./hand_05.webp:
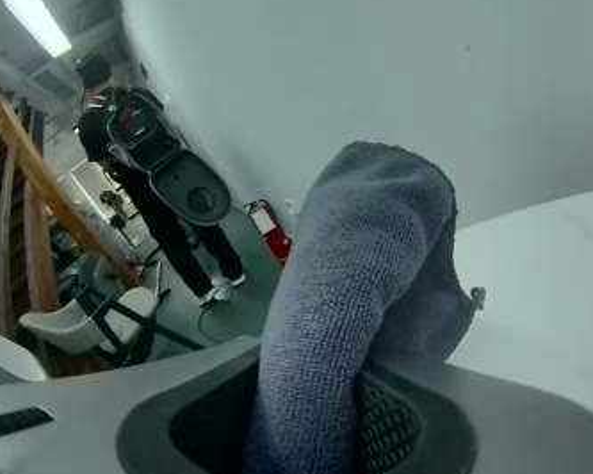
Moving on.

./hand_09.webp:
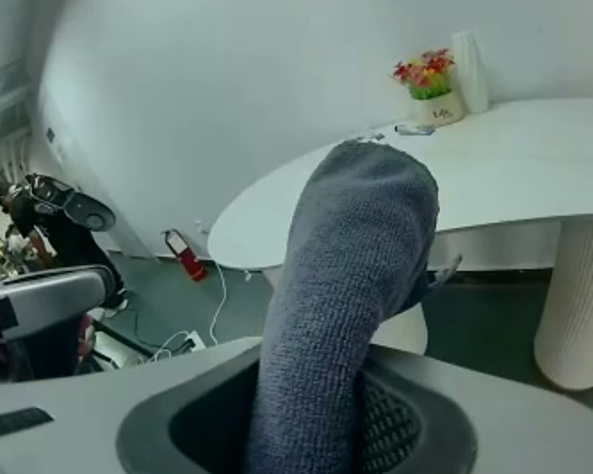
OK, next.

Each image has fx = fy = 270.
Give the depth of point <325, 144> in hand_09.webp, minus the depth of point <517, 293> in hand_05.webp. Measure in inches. 30.6 inches
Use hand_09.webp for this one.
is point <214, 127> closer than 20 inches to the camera No
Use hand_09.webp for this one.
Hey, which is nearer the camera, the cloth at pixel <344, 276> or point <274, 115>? The cloth at pixel <344, 276>
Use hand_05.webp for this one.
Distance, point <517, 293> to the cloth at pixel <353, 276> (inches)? 7.2 inches
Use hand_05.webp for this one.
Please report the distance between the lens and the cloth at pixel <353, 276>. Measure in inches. 3.3 inches
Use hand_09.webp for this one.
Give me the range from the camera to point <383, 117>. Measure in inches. 30.8 inches
